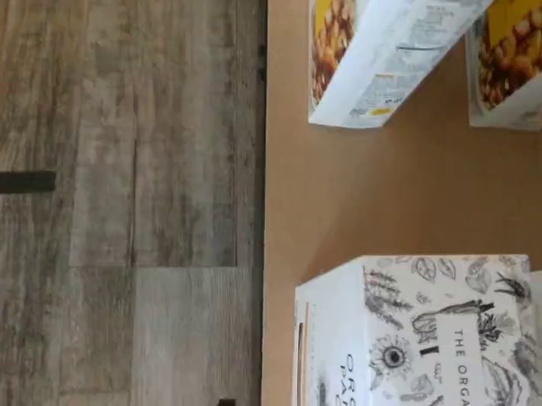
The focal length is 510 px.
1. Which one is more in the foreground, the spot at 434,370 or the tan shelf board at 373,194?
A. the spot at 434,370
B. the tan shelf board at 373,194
A.
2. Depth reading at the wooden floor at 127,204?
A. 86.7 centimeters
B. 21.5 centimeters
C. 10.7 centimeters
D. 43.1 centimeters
D.
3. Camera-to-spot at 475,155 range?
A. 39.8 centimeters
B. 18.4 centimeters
A.
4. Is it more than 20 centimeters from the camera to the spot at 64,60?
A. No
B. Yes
B.
